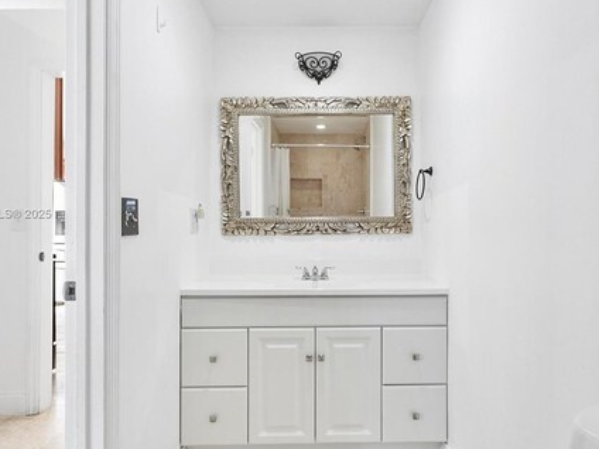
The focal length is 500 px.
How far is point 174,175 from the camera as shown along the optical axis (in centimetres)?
222

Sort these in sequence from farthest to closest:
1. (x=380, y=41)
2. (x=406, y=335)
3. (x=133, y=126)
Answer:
(x=380, y=41) → (x=406, y=335) → (x=133, y=126)

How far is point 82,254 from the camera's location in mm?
1562

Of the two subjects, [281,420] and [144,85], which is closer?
[144,85]

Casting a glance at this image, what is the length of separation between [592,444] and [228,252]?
243 centimetres

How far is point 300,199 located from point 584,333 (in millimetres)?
1989

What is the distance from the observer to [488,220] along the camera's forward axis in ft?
5.71

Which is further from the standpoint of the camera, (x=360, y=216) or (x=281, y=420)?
(x=360, y=216)

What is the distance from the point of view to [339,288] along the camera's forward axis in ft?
7.82

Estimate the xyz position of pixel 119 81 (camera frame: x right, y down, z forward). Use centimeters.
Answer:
(-57, -46, 161)

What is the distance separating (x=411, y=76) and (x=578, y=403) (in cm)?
221

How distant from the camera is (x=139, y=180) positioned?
180 centimetres

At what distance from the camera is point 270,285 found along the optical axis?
256cm

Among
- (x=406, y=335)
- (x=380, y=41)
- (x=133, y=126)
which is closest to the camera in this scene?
(x=133, y=126)

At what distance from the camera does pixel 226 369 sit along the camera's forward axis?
7.85 ft

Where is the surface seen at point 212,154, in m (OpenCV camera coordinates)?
(-0.50, -0.41, 2.94)

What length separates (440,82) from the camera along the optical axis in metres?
2.41

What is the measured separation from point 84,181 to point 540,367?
4.67 ft

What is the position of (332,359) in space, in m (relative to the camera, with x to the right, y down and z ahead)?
(0.16, 0.64, 2.40)

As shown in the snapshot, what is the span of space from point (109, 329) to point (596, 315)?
4.41ft

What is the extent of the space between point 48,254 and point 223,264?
1314 mm

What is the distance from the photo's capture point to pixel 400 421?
93.7 inches

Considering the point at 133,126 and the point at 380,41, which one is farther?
the point at 380,41
